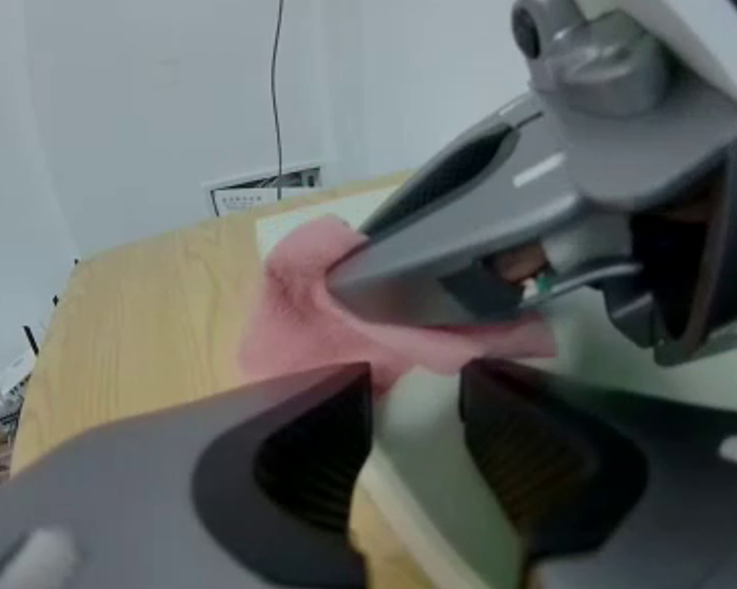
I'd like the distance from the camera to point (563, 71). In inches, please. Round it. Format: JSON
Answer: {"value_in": 2}
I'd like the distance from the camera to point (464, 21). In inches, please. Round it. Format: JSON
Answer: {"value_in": 14}
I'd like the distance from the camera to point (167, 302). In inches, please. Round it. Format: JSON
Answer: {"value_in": 11}
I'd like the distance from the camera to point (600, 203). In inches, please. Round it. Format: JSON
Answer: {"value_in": 2}
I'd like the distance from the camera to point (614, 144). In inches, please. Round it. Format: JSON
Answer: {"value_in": 2}
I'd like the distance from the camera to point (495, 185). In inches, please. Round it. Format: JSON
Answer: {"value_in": 3}
